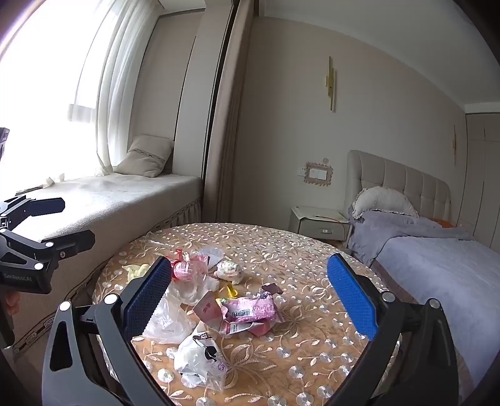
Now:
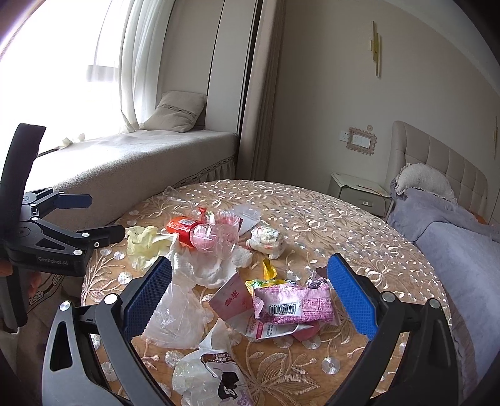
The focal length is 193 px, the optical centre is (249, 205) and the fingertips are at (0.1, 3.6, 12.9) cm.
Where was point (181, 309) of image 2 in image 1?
[174, 316]
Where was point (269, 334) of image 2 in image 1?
[235, 331]
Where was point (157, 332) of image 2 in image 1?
[159, 332]
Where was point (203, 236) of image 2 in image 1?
[183, 271]
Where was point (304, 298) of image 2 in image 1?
[255, 305]
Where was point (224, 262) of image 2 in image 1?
[199, 288]
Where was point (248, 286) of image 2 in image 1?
[217, 301]
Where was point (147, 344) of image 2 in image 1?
[153, 344]
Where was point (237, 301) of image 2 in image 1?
[211, 310]
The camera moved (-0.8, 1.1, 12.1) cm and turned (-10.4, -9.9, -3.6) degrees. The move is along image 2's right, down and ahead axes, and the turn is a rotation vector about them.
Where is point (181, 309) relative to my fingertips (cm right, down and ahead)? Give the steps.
Match in image 1: (174, 316)
Lens distortion: too large to triangulate
Estimated depth ≈ 16.6 cm
Right of the camera ≈ -6.9 cm
Down from the camera ≈ 10.6 cm
Offset = (right, down, depth) - fingertips = (-6.9, 10.6, 16.6) - (0.1, 3.6, 12.9) = (-7.0, 7.0, 3.7) cm
Between the fingers? no
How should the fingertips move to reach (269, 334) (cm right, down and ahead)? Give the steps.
Match in image 1: (235, 331)
Lens distortion: too large to triangulate
Estimated depth ≈ 17.0 cm
Right of the camera ≈ 2.2 cm
Down from the camera ≈ 13.8 cm
Offset = (right, down, depth) - fingertips = (2.2, 13.8, 17.0) - (0.1, 3.6, 12.9) = (2.1, 10.2, 4.1) cm
Between the fingers? no
